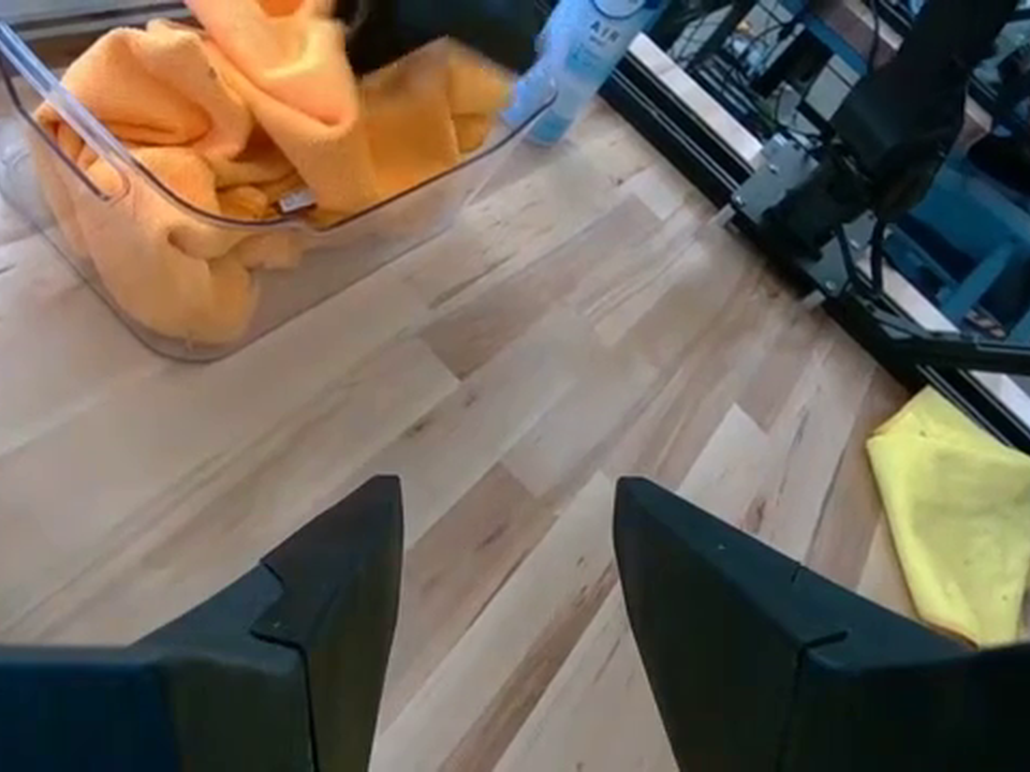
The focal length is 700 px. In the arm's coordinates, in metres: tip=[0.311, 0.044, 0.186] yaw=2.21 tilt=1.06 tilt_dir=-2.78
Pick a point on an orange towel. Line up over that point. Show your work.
Orange towel: at (241, 114)
Where the gripper would land: (245, 742)
Offset right in the picture: about -0.062 m
Offset up in the picture: about 0.217 m
Picture right, in the arm's axes = (cos(yaw), sin(yaw)) = (cos(2.21), sin(2.21)) = (-0.597, 0.803)
Picture up, in the arm's axes = (-sin(yaw), cos(yaw)) = (-0.803, -0.597)
Move = offset right * picture right + offset up * picture up = -0.062 * (-0.597, 0.803) + 0.217 * (-0.803, -0.597) = (-0.137, -0.179) m
New position = tip + move = (0.311, 0.044) + (-0.137, -0.179) = (0.174, -0.135) m
Distance to move = sqrt((-0.137)^2 + (-0.179)^2) = 0.225 m
Lined up already (within 0.02 m)? 0.225 >= 0.02, so no
